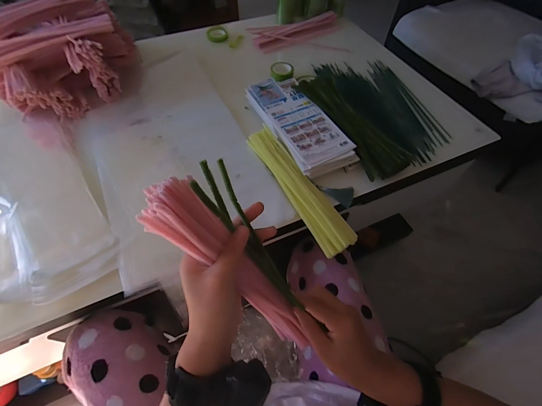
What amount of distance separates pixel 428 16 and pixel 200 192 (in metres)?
1.73

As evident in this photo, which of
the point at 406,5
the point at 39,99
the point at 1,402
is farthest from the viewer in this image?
the point at 406,5

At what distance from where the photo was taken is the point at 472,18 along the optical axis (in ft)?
4.27

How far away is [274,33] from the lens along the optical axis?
2.848 feet

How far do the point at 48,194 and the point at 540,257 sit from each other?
4.542ft

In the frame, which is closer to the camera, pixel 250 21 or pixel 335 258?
pixel 335 258

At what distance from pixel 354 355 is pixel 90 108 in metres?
0.75

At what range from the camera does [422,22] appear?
54.94 inches

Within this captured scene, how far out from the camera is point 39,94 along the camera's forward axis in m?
0.60

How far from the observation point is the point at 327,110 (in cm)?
61.9

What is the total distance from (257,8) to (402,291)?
7.077 feet

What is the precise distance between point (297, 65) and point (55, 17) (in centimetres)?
68.4

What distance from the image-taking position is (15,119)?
2.267ft

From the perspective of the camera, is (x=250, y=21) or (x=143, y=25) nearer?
(x=250, y=21)

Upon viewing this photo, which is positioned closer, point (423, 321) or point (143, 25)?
point (423, 321)

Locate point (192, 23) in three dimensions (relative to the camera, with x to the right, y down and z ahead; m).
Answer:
(-0.603, -1.378, 2.143)

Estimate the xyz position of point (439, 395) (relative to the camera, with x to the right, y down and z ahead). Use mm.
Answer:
(185, 212, 306)

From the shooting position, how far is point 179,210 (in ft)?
0.77

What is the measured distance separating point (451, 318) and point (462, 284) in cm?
12.4

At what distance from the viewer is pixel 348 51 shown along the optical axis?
2.789 ft

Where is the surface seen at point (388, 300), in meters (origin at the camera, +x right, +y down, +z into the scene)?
(0.458, 0.378, 1.083)

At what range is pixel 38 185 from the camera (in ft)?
1.73

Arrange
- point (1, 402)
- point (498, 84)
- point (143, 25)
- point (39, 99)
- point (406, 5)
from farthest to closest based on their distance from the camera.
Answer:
point (143, 25) → point (406, 5) → point (498, 84) → point (1, 402) → point (39, 99)
